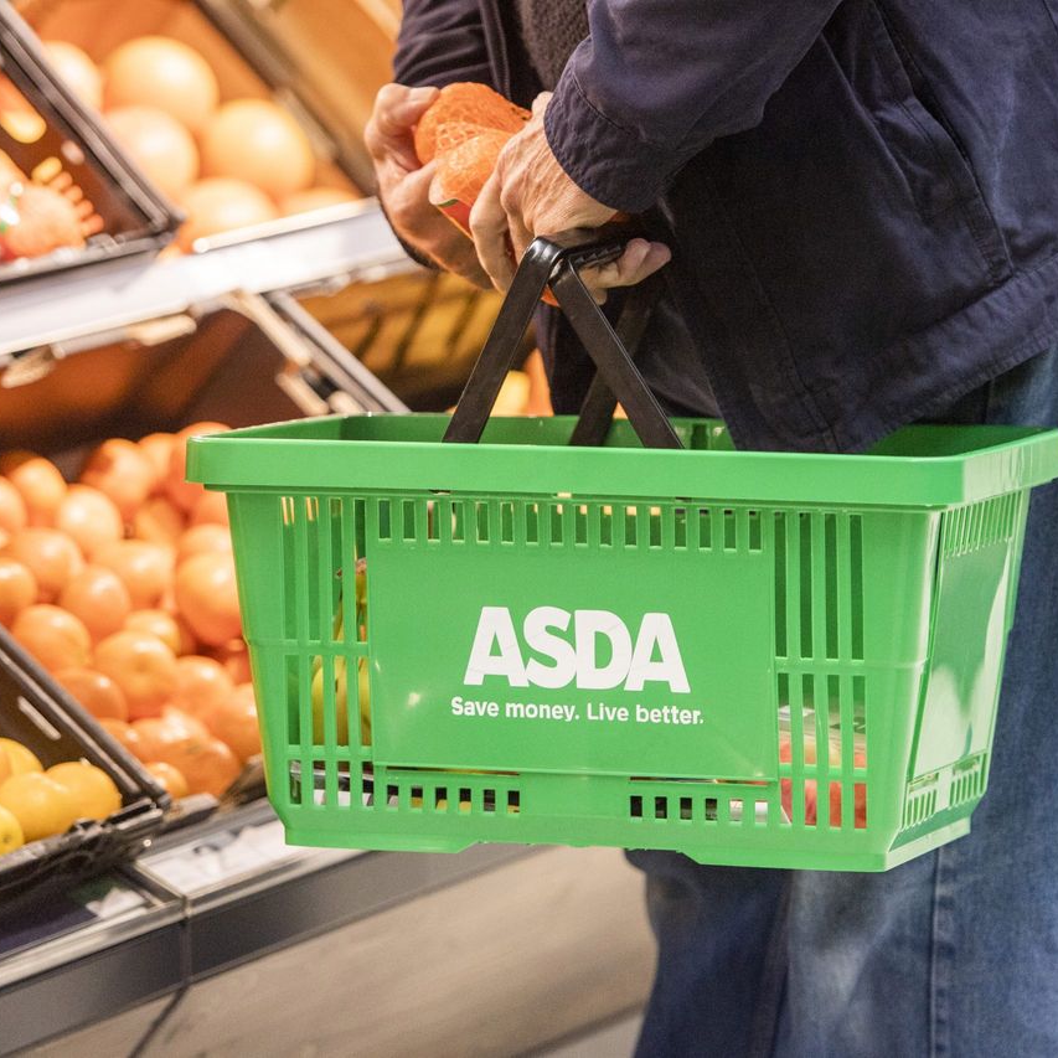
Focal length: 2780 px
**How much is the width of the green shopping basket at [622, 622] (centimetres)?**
40.7 cm

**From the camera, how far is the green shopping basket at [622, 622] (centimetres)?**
146.8 cm

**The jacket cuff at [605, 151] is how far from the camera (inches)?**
57.3 in

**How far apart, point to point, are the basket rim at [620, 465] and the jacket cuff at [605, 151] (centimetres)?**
16.8 cm

